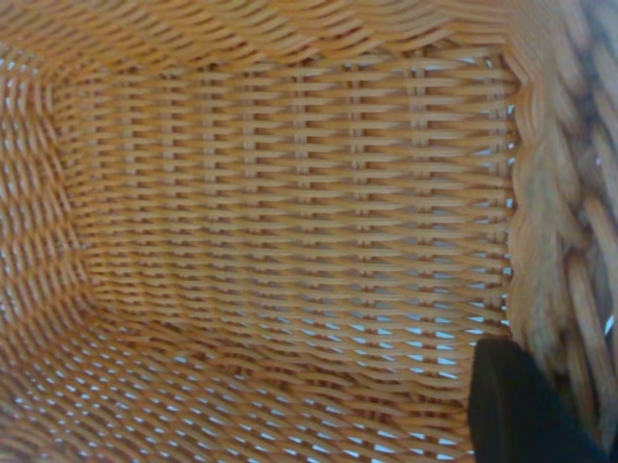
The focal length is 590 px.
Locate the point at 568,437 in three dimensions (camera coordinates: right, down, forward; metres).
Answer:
(0.040, 0.031, 0.090)

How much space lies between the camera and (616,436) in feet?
0.352

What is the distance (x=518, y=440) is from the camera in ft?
0.288

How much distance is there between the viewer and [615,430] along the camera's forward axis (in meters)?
0.107

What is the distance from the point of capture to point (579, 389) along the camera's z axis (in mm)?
118

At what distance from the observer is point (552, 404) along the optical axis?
0.325 feet

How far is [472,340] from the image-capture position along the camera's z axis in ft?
0.619

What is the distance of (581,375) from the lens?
11.7 cm

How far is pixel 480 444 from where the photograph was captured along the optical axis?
0.384 ft

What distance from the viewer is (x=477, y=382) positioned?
4.76 inches

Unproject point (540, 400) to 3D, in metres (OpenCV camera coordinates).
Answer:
(0.039, 0.028, 0.099)
